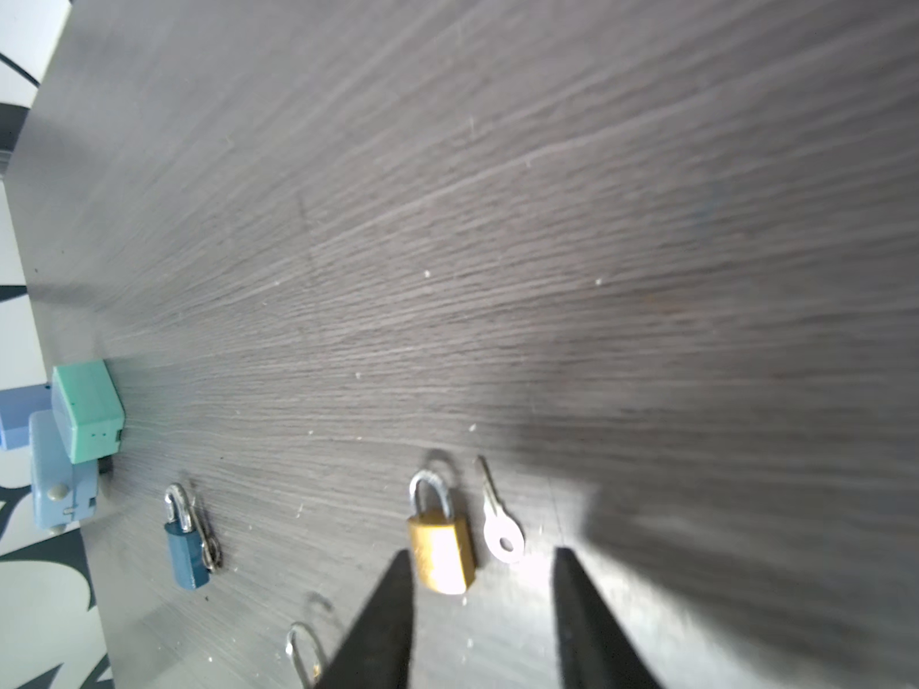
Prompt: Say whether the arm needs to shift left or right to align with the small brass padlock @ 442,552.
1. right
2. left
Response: 2

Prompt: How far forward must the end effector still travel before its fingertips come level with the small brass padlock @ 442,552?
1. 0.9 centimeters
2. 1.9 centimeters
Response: 2

